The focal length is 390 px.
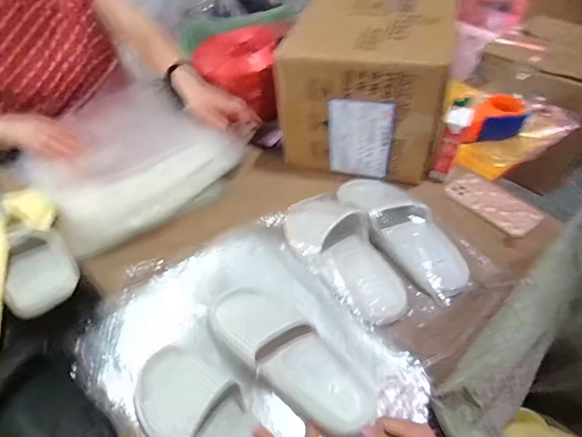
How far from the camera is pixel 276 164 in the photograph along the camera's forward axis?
81.4cm

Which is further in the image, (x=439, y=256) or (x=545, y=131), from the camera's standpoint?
(x=545, y=131)

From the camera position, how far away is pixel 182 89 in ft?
2.83

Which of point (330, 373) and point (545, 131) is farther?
point (545, 131)

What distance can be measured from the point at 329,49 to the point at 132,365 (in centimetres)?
73.0

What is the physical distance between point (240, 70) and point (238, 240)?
0.44m

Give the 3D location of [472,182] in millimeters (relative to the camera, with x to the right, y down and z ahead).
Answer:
(344, -66, 742)

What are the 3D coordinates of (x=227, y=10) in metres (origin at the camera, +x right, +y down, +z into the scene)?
(-0.317, -1.043, 2.058)

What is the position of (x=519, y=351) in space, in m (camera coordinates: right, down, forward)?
(0.309, 0.180, 0.514)

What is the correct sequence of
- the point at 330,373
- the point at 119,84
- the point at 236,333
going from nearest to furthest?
the point at 330,373
the point at 236,333
the point at 119,84

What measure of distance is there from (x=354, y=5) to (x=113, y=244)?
659 mm

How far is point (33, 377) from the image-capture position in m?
0.50

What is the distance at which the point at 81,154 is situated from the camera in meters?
0.80

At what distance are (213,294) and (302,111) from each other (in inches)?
13.88

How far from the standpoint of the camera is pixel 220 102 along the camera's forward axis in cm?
86.3

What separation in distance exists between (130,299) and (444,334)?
471mm

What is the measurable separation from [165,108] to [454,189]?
2.121 feet

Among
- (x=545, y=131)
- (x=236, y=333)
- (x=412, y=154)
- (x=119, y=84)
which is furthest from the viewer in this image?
(x=119, y=84)

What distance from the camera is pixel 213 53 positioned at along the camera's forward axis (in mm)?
927

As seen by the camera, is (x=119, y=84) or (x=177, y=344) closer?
(x=177, y=344)

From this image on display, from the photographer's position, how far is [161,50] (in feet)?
3.25

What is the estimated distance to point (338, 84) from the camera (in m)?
0.67

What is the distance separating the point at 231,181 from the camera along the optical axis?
788 mm
